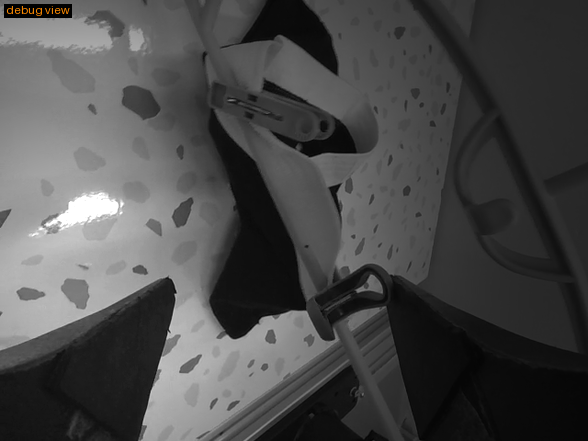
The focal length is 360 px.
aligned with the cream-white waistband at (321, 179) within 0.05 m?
Yes.
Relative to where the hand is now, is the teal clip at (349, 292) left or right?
For the teal clip at (349, 292), it's right.
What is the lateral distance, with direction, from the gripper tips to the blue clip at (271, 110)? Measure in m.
Probably 0.003 m to the left.
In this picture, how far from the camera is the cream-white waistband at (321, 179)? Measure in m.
The cream-white waistband at (321, 179) sits about 0.165 m away.
